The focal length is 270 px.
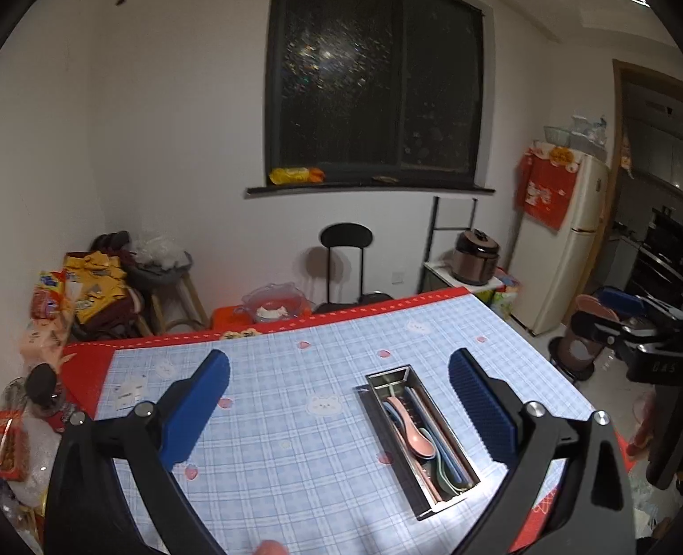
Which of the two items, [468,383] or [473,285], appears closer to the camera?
[468,383]

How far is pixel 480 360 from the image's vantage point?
1.870 feet

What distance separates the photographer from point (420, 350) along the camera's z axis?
0.605 meters

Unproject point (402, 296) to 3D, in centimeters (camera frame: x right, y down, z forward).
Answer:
(41.3, 12.6, 182.9)

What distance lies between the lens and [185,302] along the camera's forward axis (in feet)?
4.100

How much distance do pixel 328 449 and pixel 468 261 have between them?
130.8 cm

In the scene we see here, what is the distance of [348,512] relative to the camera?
289 millimetres

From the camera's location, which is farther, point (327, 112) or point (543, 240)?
point (543, 240)

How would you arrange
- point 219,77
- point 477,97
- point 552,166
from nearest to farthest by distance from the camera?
point 219,77 → point 552,166 → point 477,97

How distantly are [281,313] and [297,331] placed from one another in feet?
2.374

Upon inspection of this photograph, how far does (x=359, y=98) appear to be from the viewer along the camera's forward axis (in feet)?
4.029

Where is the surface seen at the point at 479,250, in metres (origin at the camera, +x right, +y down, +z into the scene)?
(0.751, -0.147, 1.357)

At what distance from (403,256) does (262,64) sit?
1.326m

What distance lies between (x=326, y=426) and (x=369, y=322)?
12.42 inches

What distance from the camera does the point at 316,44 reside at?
100.2 cm

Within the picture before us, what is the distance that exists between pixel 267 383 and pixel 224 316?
89.9cm

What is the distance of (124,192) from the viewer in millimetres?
932

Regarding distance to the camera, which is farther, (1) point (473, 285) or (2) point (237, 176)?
(1) point (473, 285)

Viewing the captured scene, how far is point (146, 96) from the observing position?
2.520 feet

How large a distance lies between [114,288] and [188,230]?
527 millimetres

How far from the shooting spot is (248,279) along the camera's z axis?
4.486 ft

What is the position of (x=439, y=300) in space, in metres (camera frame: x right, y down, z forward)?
(0.296, 0.069, 0.792)

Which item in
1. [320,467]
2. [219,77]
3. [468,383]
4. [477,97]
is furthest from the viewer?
[477,97]
